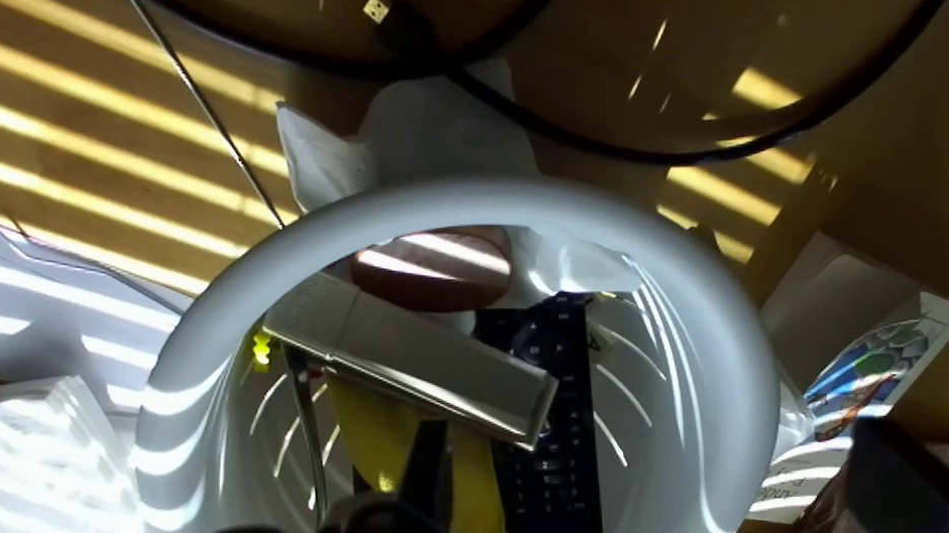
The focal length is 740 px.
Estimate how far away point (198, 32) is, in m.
0.344
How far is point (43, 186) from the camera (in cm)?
37.0
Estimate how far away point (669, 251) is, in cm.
26.7
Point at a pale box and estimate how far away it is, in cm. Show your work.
Location: (420, 353)
Endpoints: (393, 396), (428, 318)
Size in pixels = √((428 - 393)² + (396 - 318)²) = 85 px
Actual size ≈ 3.7 cm
Distance from the camera = focal length · actual size / size in pixels = 740 · 3.7 / 85 = 32.2 cm
